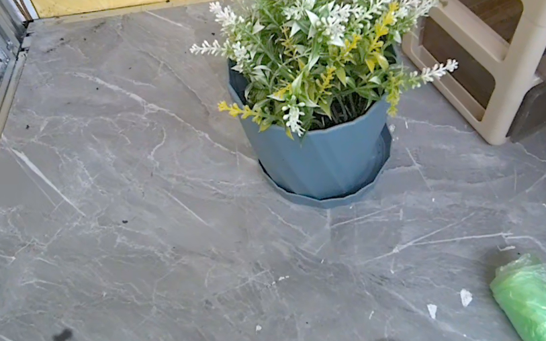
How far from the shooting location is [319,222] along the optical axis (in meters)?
0.414

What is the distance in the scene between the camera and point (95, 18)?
606 mm

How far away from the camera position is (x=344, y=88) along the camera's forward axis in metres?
0.306

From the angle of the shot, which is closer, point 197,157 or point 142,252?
point 142,252

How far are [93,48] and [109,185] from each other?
0.210 m

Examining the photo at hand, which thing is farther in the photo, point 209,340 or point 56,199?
point 56,199

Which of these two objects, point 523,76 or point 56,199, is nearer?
point 523,76

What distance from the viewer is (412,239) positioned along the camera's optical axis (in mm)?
395

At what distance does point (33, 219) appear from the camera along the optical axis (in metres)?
0.449

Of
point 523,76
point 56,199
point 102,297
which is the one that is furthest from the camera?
point 56,199

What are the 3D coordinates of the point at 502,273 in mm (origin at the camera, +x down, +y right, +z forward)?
(72, 175, 343)

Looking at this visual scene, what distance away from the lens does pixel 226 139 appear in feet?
1.561

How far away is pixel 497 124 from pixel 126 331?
0.366 m

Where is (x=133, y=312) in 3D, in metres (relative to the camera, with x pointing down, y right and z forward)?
(0.111, -0.118, 0.390)

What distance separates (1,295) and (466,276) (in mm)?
404

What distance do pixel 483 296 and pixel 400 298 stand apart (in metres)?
0.065

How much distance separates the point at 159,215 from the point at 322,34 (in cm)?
24.5

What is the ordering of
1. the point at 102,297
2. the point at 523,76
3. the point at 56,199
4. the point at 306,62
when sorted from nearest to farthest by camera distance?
the point at 306,62 → the point at 523,76 → the point at 102,297 → the point at 56,199

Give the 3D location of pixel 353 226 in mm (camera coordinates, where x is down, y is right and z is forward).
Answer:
(46, 74, 408)

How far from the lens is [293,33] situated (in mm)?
294

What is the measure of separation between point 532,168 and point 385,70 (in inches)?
8.59

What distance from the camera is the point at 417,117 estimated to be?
0.465m

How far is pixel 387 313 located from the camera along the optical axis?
1.200ft
